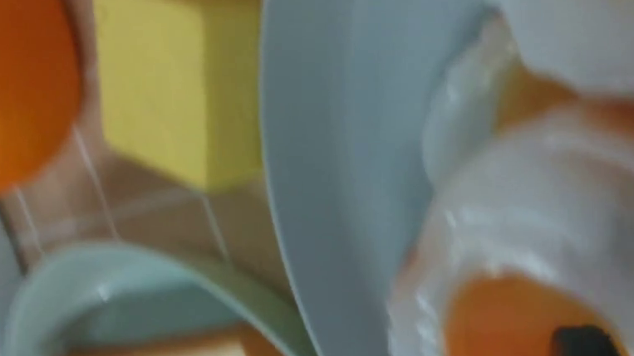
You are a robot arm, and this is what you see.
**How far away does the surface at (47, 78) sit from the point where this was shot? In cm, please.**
21.5 centimeters

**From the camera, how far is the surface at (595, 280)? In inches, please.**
4.2 inches

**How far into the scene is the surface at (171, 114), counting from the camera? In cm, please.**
15.9 centimeters

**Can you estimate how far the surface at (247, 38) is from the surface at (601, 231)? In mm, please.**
80 millimeters

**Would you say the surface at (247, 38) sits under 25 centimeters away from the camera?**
yes

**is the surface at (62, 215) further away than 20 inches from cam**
no

